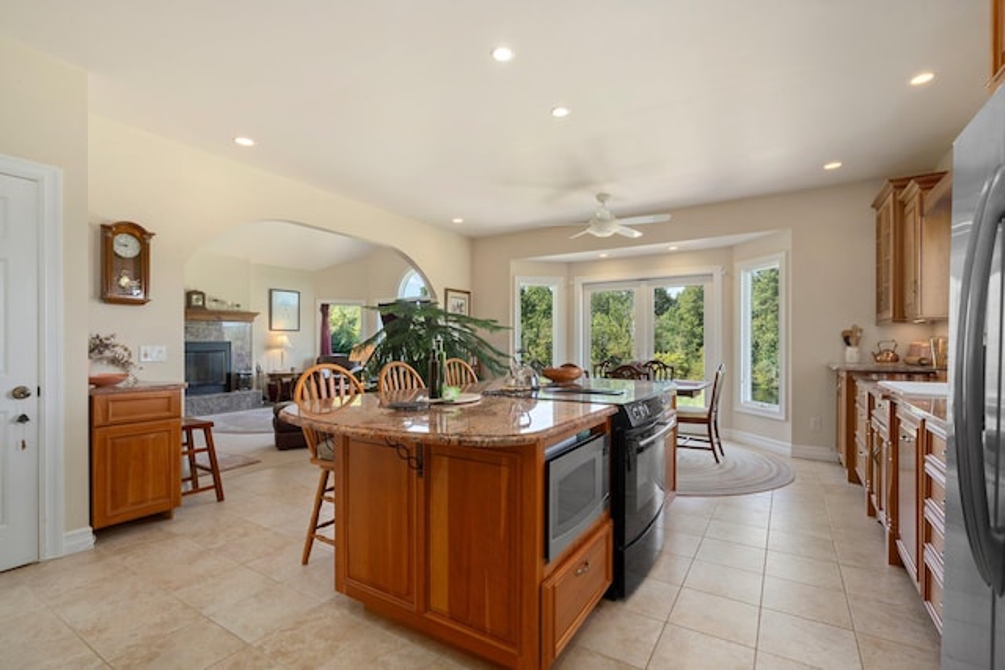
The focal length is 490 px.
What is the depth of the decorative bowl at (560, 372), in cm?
300.6
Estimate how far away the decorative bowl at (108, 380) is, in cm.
299.4
